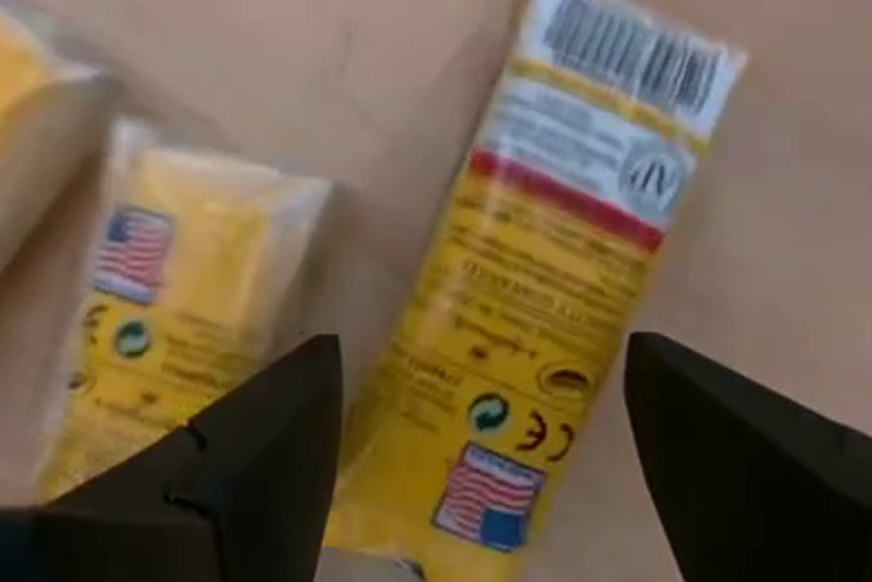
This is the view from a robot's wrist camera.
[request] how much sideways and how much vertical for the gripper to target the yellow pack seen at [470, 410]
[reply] 0.2cm left, 0.3cm down.
